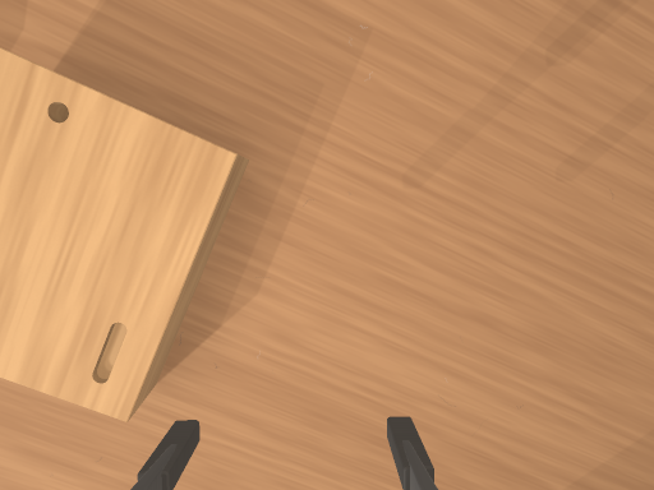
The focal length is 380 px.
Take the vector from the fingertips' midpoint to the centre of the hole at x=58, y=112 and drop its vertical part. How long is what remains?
~0.151 m

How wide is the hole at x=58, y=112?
~0.009 m

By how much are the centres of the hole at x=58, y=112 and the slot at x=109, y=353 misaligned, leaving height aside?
~0.108 m

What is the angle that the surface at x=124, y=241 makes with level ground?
~0 deg

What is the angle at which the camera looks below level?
~81 deg

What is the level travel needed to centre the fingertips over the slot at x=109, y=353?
~0.087 m

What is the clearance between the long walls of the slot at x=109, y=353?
~0.008 m

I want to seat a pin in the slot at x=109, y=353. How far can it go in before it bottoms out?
~0.004 m

